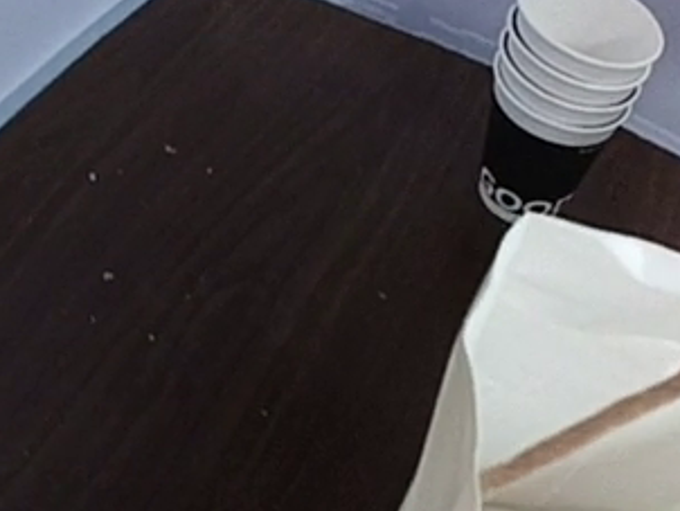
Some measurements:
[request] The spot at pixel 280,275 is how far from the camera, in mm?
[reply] 474
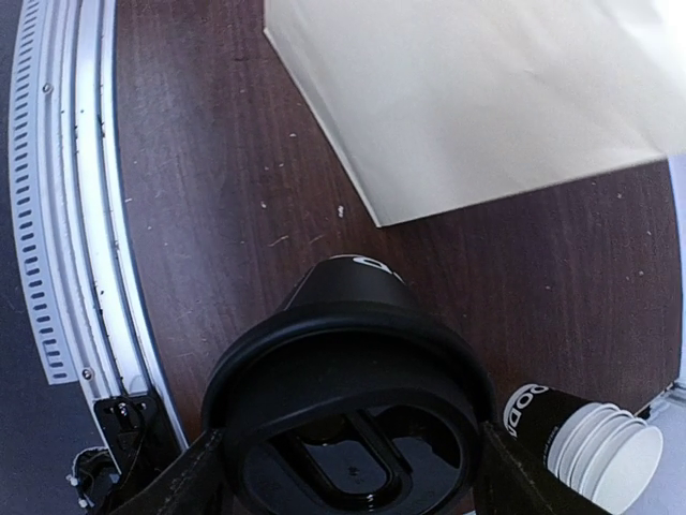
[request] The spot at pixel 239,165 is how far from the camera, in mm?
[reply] 287
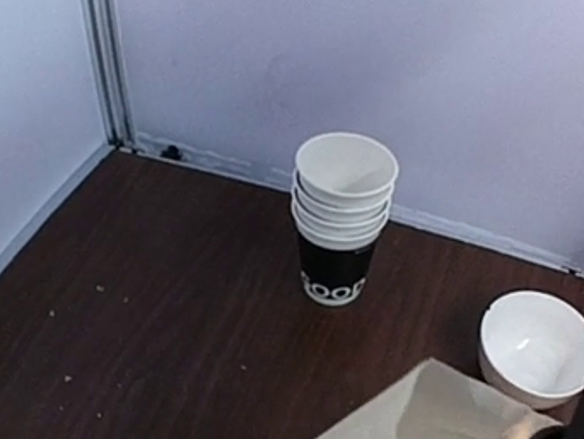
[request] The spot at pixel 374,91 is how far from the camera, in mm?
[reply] 649
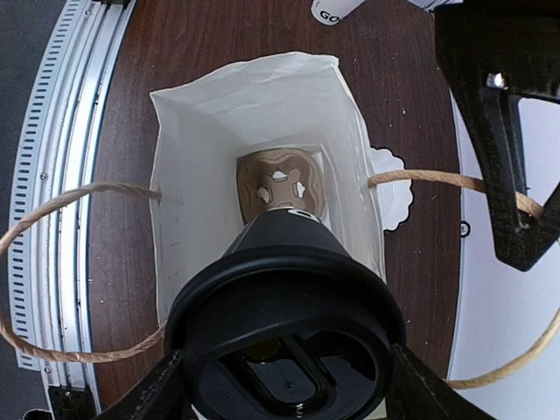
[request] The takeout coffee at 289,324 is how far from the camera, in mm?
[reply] 70
